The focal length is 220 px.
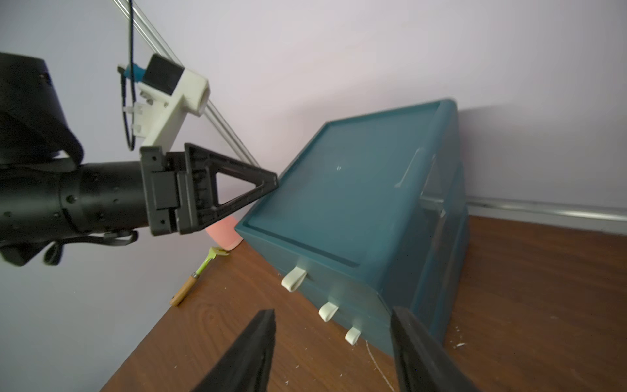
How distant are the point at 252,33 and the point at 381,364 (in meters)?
0.558

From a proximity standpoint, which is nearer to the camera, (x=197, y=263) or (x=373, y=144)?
(x=373, y=144)

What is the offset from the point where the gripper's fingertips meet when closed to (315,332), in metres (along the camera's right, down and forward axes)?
(-0.010, 0.156, 0.265)

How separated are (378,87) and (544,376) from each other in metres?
0.377

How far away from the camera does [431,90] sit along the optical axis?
30.8 cm

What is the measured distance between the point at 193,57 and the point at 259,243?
1.969 feet

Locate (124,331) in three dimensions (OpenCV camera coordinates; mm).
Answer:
(-507, 324, 566)

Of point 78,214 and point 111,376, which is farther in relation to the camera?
point 111,376

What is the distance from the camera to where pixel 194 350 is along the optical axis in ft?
1.525

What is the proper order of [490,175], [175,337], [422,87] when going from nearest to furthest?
[422,87] → [490,175] → [175,337]

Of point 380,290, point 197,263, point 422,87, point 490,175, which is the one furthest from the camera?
point 197,263

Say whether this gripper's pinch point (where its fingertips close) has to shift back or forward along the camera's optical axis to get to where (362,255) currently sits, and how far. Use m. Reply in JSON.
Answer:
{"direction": "forward", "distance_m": 0.051}

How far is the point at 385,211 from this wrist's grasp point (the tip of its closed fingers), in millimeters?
91

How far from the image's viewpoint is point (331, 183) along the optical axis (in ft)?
0.713

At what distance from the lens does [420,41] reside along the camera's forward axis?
0.280m

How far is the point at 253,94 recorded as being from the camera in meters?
0.540

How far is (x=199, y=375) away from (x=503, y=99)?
0.643 meters

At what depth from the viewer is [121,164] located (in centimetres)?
19.1

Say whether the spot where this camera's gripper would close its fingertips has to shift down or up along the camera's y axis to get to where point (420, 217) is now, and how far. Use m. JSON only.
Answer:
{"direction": "up", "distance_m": 0.036}

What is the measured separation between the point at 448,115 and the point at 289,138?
429mm

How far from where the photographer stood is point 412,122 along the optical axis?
0.226 metres

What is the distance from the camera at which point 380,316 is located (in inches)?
6.57

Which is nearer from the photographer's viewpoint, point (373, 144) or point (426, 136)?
point (426, 136)

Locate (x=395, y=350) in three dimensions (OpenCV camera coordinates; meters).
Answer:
(0.026, 0.051, 0.078)

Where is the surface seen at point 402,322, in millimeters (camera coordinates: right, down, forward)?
(29, 41, 78)

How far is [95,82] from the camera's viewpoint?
20.35 inches

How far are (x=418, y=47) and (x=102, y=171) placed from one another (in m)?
0.362
